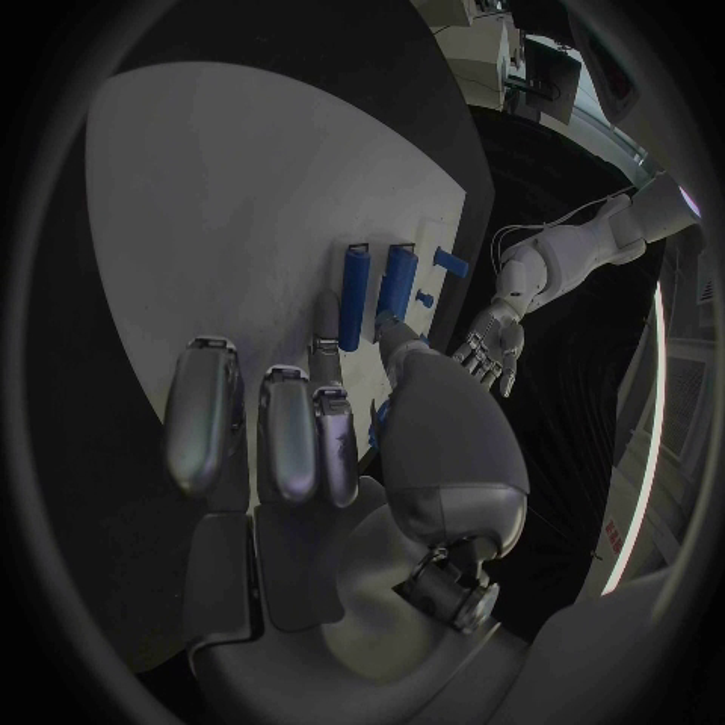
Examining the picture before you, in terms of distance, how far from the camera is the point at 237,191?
0.067m

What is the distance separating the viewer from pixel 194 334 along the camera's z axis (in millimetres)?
76

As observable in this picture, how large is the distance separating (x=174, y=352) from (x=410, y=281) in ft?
0.513

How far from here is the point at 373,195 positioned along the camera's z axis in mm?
129

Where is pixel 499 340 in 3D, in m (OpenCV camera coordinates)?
(0.271, -0.032, 0.332)

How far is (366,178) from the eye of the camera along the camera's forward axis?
0.117 m

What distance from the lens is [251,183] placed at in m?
0.069

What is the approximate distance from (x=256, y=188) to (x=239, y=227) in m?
0.016

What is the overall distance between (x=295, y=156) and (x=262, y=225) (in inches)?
1.30

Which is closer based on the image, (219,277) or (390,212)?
(219,277)

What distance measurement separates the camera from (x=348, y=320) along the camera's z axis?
137 mm

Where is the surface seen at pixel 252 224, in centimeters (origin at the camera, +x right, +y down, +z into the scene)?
(-4.8, -5.1, 7.8)

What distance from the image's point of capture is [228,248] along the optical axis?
74 millimetres

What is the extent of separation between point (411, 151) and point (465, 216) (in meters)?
0.251

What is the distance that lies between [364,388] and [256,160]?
20.9 cm

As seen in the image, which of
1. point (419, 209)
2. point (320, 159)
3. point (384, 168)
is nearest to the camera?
point (320, 159)

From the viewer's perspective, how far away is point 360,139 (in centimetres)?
10.0

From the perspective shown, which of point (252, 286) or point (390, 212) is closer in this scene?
point (252, 286)

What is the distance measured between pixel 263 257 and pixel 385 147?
0.111m

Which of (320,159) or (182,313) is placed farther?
(320,159)

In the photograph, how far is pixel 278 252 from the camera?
9.6 cm

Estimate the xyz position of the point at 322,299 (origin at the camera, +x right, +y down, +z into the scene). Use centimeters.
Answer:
(-2.2, -3.2, 12.6)

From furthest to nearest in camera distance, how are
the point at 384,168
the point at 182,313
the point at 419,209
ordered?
the point at 419,209 → the point at 384,168 → the point at 182,313
